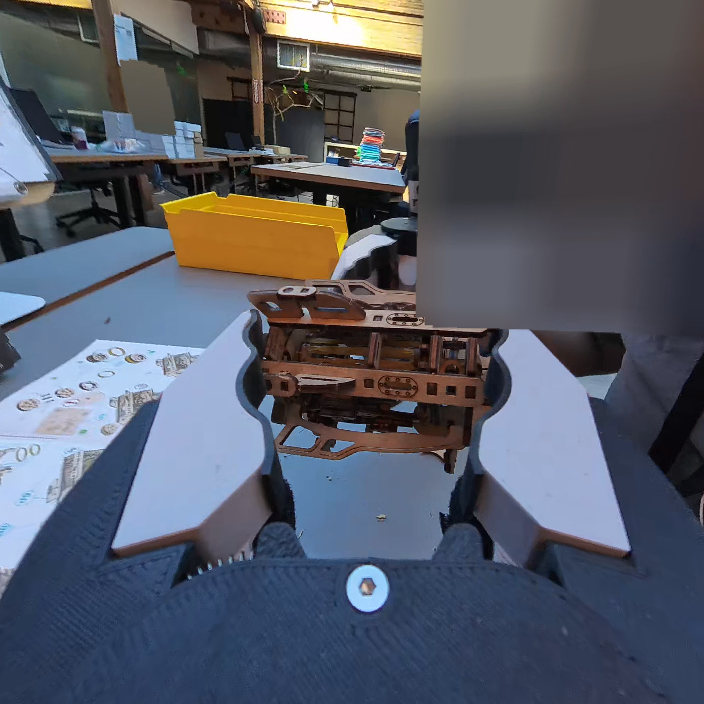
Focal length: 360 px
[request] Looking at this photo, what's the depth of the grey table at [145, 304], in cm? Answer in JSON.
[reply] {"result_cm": 51.0}
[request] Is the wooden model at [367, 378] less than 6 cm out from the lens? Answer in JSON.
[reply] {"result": false}
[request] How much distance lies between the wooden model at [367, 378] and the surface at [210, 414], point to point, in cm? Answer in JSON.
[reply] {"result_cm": 5.6}
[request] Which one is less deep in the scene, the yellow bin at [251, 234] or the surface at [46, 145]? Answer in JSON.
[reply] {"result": "yellow bin at [251, 234]"}
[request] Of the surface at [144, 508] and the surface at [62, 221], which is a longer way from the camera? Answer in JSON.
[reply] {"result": "surface at [62, 221]"}
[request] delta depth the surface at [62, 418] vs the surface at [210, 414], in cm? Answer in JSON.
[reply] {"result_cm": 21.6}
